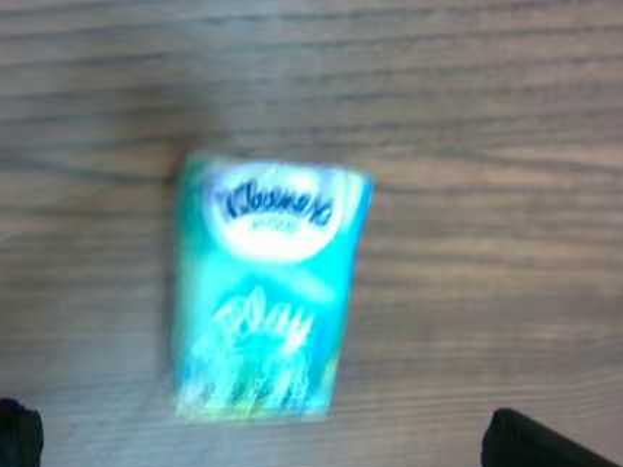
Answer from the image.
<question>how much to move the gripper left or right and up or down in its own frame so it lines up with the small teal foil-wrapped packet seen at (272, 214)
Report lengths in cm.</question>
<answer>Aligning the claw with the small teal foil-wrapped packet seen at (272, 214) in the end effector's frame takes 0.5 cm to the right and 2.9 cm up.</answer>
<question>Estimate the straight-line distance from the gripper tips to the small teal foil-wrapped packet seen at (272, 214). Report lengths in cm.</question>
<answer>The gap from the gripper tips to the small teal foil-wrapped packet seen at (272, 214) is around 5.4 cm.</answer>
